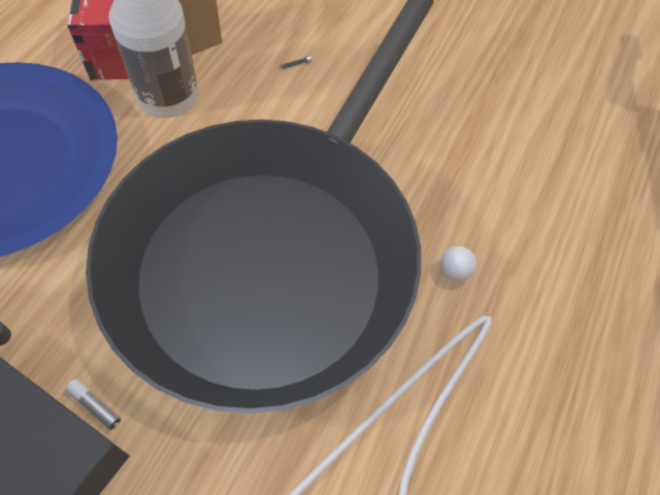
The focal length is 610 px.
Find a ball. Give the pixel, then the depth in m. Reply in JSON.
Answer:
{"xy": [458, 264], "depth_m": 0.461}

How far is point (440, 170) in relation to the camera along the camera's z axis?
535mm

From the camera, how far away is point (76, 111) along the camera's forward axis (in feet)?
1.760

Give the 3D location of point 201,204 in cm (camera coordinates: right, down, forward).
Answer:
(-10.7, -3.6, 50.3)

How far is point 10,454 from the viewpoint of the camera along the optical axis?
367mm

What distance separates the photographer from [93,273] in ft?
1.396

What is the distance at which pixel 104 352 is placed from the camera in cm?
44.2

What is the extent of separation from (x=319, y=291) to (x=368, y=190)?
0.091 meters

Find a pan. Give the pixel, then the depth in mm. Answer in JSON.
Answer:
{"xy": [260, 256], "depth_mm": 482}

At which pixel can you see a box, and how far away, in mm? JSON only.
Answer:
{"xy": [96, 39], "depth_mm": 529}

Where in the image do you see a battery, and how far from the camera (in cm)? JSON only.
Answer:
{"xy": [93, 404], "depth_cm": 41.3}

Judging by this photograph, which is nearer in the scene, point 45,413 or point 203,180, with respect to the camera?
point 45,413

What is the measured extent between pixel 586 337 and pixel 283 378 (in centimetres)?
23.3

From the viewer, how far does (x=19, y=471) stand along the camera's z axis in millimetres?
362

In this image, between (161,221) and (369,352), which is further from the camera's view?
(161,221)

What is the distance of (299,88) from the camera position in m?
0.576

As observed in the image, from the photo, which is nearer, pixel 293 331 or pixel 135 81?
pixel 293 331

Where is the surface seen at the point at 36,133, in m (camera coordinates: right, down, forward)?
(-0.257, -0.100, 0.532)

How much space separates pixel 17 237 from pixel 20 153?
93 millimetres

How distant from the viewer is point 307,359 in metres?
0.442

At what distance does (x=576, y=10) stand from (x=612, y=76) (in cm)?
9.6
